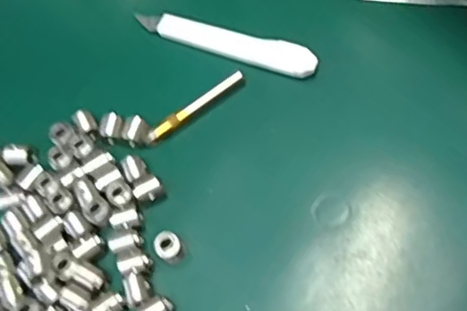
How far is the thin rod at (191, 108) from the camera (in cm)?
40.0
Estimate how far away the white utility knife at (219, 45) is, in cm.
41.7
